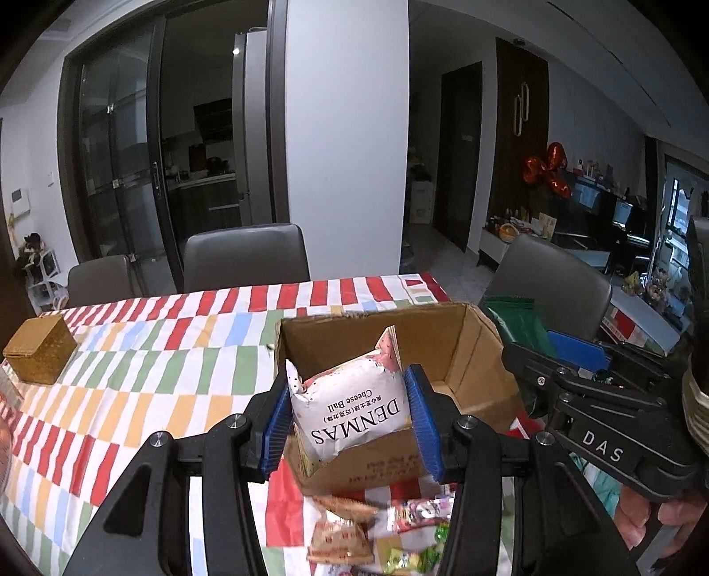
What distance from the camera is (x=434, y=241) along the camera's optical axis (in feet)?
9.812

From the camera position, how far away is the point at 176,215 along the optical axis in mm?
2848

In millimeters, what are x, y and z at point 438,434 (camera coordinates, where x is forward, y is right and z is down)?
(71, 26, 39)

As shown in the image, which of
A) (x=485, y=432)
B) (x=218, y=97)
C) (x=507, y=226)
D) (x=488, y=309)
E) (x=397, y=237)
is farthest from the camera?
(x=218, y=97)

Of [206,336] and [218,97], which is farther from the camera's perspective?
[218,97]

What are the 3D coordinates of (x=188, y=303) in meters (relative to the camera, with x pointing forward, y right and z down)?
(0.575, -0.391, 0.005)

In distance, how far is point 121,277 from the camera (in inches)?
23.81

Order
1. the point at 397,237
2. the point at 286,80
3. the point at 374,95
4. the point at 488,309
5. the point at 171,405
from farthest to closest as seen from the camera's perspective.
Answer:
the point at 397,237, the point at 374,95, the point at 286,80, the point at 171,405, the point at 488,309

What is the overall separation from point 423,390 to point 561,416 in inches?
2.48

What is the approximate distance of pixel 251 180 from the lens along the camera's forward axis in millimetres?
1336

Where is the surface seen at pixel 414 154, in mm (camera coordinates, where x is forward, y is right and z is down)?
(3398, 909, -2086)

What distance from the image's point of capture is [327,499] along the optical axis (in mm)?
217

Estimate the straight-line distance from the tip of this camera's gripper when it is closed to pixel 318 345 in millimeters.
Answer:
180

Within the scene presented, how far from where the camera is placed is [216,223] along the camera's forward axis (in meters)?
3.041

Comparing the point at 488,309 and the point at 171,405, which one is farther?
the point at 171,405

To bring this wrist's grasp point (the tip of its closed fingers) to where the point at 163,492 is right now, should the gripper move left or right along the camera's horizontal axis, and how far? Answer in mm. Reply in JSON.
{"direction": "left", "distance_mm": 46}

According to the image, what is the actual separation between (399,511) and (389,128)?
1.392 metres

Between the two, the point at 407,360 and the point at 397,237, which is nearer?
the point at 407,360

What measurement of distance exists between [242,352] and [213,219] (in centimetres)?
318.4

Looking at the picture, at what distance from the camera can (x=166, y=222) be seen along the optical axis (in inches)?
49.71

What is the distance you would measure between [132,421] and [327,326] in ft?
1.175

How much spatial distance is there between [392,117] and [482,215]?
1627mm

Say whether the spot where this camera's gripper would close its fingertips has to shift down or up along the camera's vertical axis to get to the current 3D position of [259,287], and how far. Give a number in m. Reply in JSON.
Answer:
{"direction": "up", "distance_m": 0.067}

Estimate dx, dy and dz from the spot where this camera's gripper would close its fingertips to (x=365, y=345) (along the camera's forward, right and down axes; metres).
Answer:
(0.187, 0.017, 0.017)

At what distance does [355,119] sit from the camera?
1.074 metres

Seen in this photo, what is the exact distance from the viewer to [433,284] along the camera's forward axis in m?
0.652

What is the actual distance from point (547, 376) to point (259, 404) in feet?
0.441
